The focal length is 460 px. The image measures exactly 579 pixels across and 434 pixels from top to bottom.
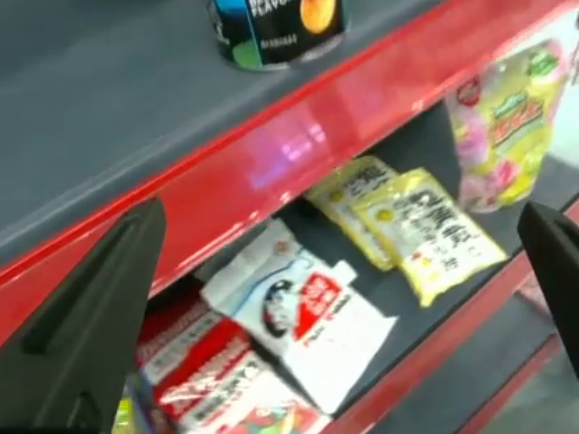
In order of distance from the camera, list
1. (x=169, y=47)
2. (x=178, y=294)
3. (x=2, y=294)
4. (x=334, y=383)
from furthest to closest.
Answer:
(x=178, y=294) → (x=334, y=383) → (x=169, y=47) → (x=2, y=294)

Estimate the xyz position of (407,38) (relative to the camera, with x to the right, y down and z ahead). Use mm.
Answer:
(55, -83, 213)

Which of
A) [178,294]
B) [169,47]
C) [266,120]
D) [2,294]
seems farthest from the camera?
[178,294]

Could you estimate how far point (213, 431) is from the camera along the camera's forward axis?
49.3cm

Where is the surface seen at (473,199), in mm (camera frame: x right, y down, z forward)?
(260, -24, 634)

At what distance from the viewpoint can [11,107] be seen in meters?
0.236

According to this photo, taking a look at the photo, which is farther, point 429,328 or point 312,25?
point 429,328

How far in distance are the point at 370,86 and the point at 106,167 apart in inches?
4.65

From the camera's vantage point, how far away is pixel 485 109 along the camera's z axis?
552 mm

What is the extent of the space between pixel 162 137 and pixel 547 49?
1.799ft

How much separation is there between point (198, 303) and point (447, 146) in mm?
446

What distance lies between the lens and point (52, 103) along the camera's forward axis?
23.0 centimetres

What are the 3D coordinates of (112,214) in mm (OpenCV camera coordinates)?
(-65, 0, 173)

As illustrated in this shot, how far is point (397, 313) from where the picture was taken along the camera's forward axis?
1.864 feet

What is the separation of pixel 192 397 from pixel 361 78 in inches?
16.76

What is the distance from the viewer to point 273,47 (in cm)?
19.9

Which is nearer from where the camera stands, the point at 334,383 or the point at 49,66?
the point at 49,66

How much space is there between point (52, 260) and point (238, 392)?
39.0cm

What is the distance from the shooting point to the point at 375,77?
20.9 cm

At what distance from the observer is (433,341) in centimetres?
55.2

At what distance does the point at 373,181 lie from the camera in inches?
27.00

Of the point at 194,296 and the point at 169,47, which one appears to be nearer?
the point at 169,47

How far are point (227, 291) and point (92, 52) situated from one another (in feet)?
1.165
